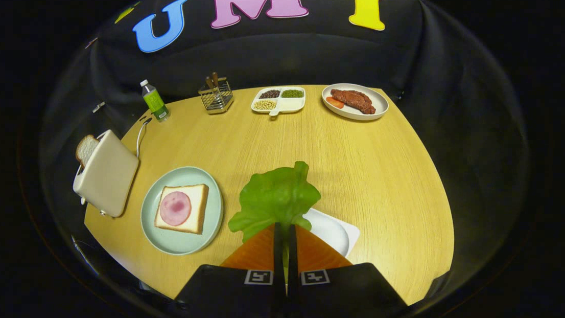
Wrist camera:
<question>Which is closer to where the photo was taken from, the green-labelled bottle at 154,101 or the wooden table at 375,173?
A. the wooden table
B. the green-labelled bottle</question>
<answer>A. the wooden table</answer>
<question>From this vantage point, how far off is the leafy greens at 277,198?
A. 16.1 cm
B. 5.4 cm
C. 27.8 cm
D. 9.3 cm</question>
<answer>A. 16.1 cm</answer>
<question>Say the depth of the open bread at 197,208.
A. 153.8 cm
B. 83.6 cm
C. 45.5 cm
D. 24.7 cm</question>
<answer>D. 24.7 cm</answer>
